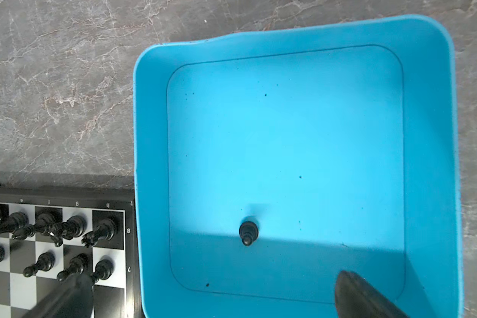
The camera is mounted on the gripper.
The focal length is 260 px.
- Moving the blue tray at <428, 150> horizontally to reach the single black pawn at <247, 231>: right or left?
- Left.
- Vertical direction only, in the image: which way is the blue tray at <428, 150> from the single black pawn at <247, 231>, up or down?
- Up.
